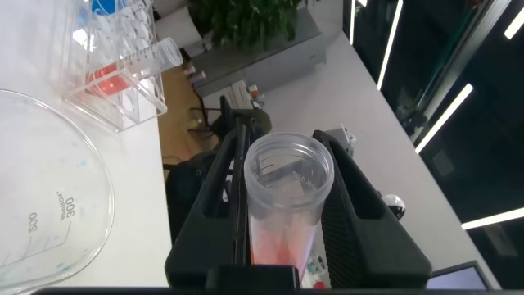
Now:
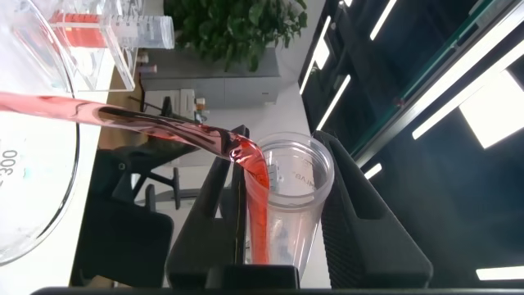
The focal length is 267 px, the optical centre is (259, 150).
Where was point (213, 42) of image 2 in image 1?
[244, 28]
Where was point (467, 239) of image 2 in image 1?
out of view
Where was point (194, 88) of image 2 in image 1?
[243, 78]
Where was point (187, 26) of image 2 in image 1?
[216, 23]
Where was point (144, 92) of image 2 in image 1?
[201, 99]
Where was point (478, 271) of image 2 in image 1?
out of view
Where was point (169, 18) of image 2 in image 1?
[169, 39]
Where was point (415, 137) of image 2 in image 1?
[509, 36]
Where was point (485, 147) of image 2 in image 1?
out of view
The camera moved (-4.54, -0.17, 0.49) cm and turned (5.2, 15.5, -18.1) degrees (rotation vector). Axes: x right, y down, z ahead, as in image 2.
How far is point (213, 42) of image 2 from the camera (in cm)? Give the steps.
Same point in image 1: (244, 28)
Lens distortion: small
Without the rotation = (244, 28) rotated by (-5.2, -15.5, 18.1) degrees = (208, 43)
Disparity in x = 208 − 213 = -5 px, too small to triangulate
Depth by eye ≈ 276.2 cm
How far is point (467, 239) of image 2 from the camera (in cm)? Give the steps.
Same point in image 1: out of view, so can't triangulate
Depth by eye ≈ 312.5 cm
